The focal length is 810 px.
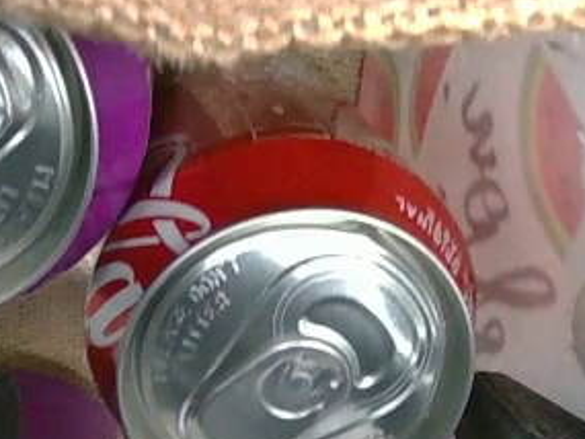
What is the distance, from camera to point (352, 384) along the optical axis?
0.119 metres

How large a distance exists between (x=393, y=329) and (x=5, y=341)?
153mm

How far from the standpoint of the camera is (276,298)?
113 millimetres

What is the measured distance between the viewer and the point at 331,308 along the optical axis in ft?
0.376

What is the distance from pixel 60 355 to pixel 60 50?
0.155m

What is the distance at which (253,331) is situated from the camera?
0.114 m

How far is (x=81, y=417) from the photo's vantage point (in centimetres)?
22.1

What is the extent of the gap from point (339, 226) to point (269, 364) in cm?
2.2

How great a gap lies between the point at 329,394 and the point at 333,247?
23 mm

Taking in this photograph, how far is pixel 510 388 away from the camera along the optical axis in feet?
0.419

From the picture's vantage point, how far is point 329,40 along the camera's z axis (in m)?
0.064

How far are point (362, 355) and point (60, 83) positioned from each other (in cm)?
5.6

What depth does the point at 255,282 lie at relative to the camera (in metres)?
0.112

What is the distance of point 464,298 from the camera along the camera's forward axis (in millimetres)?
122

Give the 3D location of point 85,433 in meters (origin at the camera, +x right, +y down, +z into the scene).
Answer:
(-0.056, 0.058, 0.215)

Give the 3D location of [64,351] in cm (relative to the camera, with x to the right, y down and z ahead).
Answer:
(-6.8, 4.0, 23.7)

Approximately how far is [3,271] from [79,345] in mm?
136

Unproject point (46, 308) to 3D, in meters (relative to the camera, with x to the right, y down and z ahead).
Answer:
(-0.071, 0.026, 0.231)
